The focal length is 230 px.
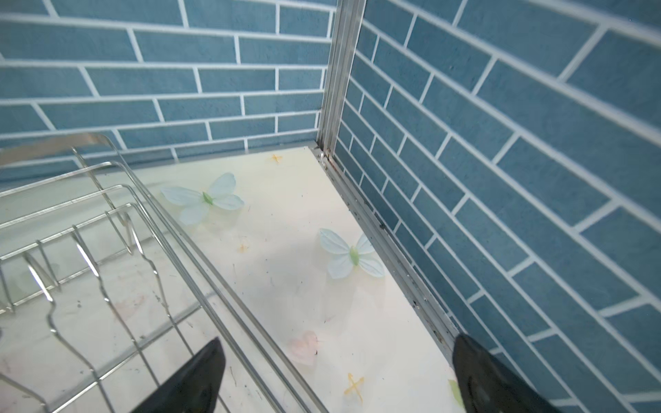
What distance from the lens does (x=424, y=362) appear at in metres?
0.283

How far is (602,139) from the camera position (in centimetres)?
18.8

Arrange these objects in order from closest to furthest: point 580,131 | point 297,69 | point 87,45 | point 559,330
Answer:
point 580,131 < point 559,330 < point 87,45 < point 297,69

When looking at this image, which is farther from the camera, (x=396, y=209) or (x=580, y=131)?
(x=396, y=209)

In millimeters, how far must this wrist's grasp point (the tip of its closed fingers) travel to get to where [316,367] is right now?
194

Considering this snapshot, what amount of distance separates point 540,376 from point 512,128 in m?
0.274

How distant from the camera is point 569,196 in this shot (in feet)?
0.701

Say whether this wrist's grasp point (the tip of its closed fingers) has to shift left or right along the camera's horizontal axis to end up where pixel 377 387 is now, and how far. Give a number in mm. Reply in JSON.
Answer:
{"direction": "right", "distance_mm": 46}

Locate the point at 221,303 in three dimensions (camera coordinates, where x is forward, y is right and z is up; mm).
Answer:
(275, -135, -96)

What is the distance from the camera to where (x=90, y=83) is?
30.4cm

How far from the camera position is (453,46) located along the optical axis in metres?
0.270

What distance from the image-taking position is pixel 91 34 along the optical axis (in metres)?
0.277

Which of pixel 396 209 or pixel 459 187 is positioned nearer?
pixel 459 187

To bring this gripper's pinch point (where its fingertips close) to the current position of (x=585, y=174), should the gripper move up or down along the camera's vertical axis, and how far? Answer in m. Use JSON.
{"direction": "up", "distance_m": 0.085}

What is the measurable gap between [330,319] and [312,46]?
1.375ft

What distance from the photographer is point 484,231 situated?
292 millimetres

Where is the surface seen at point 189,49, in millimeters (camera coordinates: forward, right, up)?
(330, -208, 222)

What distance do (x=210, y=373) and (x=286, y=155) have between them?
422 millimetres

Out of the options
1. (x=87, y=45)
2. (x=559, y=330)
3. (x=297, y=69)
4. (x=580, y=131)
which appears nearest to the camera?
(x=580, y=131)

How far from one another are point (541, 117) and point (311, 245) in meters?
0.294

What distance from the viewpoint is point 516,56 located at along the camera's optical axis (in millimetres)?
222

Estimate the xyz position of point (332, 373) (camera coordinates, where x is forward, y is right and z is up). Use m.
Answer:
(0.255, -0.004, -0.161)

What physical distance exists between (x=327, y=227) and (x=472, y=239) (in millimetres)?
205

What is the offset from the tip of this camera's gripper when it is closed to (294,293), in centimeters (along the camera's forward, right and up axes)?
(20.7, -5.3, -4.3)

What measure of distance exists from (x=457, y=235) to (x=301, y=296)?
0.746 feet

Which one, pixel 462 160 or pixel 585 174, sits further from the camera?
pixel 462 160

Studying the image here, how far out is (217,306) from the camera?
27.2 cm
